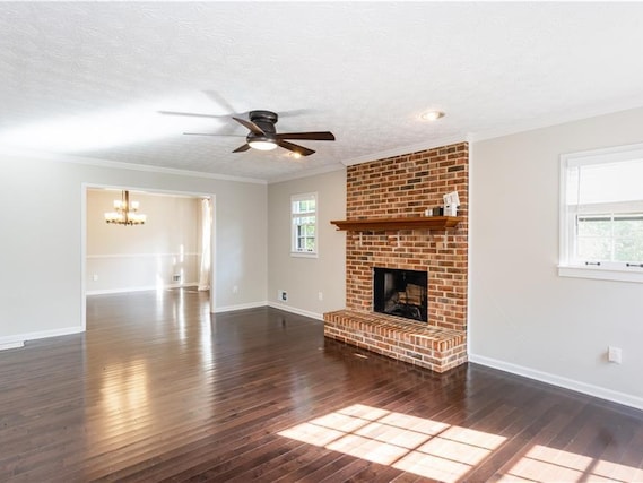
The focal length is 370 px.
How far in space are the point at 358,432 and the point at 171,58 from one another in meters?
2.80

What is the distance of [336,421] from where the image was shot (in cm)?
278

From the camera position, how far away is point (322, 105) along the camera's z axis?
3.13 metres

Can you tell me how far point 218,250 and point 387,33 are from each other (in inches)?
211

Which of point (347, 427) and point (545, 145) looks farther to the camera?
point (545, 145)

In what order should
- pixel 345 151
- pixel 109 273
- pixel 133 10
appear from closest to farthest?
pixel 133 10
pixel 345 151
pixel 109 273

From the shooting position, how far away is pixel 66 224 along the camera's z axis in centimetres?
516

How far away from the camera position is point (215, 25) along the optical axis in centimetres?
193

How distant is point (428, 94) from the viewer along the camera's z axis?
2.90 m

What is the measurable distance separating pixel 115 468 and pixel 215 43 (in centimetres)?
258

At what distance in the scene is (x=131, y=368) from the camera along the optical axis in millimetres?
3889

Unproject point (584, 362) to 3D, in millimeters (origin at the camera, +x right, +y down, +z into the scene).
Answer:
(2370, 1088, 3273)

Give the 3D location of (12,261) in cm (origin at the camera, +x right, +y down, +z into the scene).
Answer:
(-401, 26, 478)

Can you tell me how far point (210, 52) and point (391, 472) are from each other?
2.74 metres

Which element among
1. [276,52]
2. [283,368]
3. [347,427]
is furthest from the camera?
[283,368]

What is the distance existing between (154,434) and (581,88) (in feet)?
13.3

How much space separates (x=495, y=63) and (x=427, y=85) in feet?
1.60

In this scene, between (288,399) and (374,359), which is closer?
(288,399)

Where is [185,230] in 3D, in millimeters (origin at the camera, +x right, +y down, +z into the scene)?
(-3810, -318, 10303)

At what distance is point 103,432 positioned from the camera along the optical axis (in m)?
2.61

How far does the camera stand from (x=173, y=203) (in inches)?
396

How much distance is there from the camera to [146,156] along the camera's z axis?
5089mm

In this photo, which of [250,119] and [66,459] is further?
[250,119]
